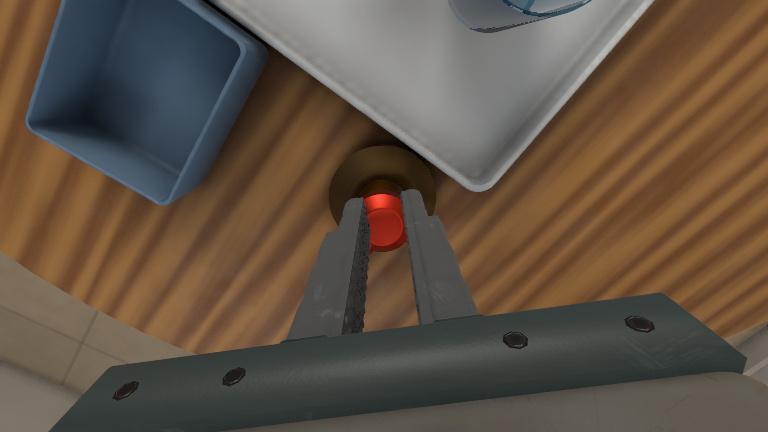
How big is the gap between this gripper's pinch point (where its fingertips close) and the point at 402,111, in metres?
0.097

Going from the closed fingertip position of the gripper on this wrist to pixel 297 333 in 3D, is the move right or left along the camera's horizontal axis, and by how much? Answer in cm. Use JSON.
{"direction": "left", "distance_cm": 2.5}

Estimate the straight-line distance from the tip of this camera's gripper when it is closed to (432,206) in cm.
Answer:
9.0

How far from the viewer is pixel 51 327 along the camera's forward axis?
1241 mm

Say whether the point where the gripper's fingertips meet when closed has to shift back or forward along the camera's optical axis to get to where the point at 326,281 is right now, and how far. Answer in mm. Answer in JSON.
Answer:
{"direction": "back", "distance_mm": 87}

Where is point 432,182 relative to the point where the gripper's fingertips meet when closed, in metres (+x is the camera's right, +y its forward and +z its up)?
(0.039, 0.073, 0.025)

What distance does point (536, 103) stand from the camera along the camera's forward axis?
0.261 m

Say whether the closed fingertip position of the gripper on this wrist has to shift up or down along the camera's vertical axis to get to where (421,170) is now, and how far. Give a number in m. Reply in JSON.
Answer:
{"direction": "up", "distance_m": 0.034}

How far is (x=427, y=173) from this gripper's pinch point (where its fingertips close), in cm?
8.4

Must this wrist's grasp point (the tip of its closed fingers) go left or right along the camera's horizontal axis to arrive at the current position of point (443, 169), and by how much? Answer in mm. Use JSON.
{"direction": "right", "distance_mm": 44}

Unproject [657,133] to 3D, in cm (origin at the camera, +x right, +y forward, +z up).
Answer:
(22.0, 27.7, 6.6)

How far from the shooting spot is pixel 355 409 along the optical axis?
2.41 inches

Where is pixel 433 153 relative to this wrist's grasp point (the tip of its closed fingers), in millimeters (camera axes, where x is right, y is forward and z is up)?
(37, 54, 46)

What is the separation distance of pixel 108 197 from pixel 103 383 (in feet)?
0.936

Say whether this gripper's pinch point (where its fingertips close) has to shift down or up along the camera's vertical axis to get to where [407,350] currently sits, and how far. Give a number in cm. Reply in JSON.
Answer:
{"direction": "down", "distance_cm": 3.0}

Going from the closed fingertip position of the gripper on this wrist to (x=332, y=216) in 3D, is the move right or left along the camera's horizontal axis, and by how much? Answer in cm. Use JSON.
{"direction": "left", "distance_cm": 4.6}

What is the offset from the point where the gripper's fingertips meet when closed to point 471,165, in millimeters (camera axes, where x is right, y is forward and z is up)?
(71, 72, 39)

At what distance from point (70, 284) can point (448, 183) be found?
1.210 ft

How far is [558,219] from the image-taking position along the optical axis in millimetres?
305

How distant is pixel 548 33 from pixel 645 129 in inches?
4.53
